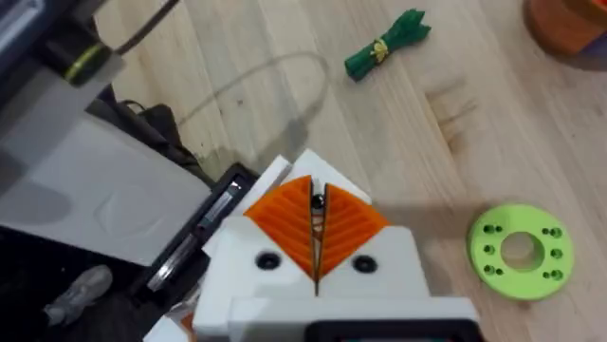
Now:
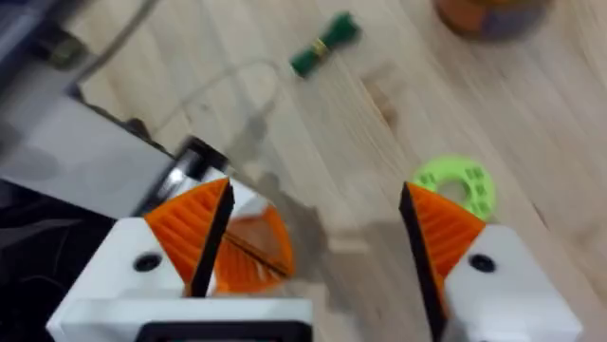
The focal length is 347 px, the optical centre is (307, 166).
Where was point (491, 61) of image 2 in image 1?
[586, 90]
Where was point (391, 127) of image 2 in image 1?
[453, 156]
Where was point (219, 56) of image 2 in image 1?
[262, 43]
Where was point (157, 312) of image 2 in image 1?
on the gripper
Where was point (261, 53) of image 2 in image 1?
[310, 46]
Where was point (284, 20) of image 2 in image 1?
[341, 10]
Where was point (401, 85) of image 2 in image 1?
[471, 106]
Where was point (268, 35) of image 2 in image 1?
[321, 26]
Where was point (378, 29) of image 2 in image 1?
[452, 35]
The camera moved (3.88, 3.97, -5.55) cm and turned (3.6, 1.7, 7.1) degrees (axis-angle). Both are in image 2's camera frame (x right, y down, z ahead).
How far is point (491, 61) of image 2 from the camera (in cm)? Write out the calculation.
Same point in image 1: (586, 90)
Lens distortion: small
Corrected for the turn = (586, 90) rotated by (-3.6, -1.7, -7.1) degrees = (556, 82)
Parallax in x = 556 - 491 = 65 px
Pixels from centre = 556 - 307 = 249 px
Depth = (focal length × move right - pixels from centre × move ahead) / parallax = (347 × 3.88 - 249 × (-5.55)) / 65 = (1346.36 - (-1381.95)) / 65 = 2728.31 / 65 = 42.0 cm
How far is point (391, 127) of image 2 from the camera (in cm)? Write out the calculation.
Same point in image 1: (453, 156)
Lens distortion: small
Corrected for the turn = (453, 156) rotated by (-3.6, -1.7, -7.1) degrees = (440, 161)
Parallax in x = 440 - 391 = 49 px
Pixels from centre = 440 - 307 = 133 px
Depth = (focal length × move right - pixels from centre × move ahead) / parallax = (347 × 3.88 - 133 × (-5.55)) / 49 = (1346.36 - (-738.15)) / 49 = 2084.51 / 49 = 42.5 cm
